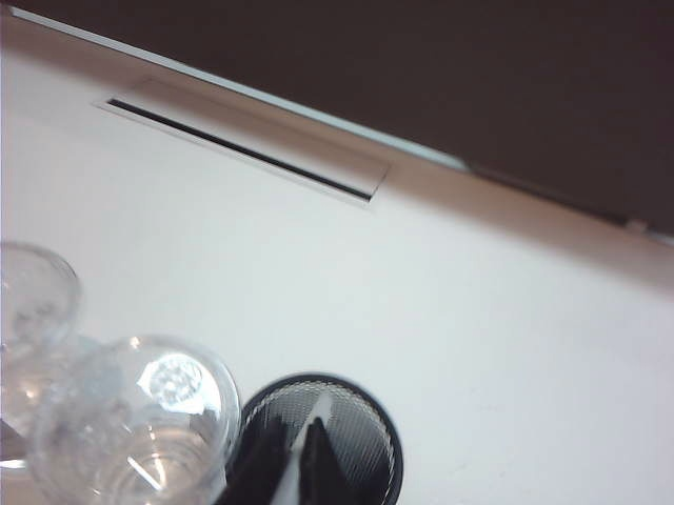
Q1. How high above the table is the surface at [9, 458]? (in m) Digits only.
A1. 0.017

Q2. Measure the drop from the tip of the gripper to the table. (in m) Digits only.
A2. 0.242

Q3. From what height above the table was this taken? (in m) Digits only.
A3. 0.335

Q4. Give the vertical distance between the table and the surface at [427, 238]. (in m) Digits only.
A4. 0.000

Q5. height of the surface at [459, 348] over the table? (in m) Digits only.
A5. 0.000

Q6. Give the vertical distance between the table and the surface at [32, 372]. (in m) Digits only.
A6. 0.114

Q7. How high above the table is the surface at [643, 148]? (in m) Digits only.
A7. 0.111

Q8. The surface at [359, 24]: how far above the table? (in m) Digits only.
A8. 0.147

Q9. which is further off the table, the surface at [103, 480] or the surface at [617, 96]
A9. surface at [617, 96]

